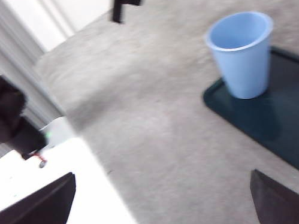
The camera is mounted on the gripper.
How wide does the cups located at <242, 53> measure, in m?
0.081 metres.
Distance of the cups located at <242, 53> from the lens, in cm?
34.3 centimetres.
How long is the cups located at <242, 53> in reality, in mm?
125 millimetres.
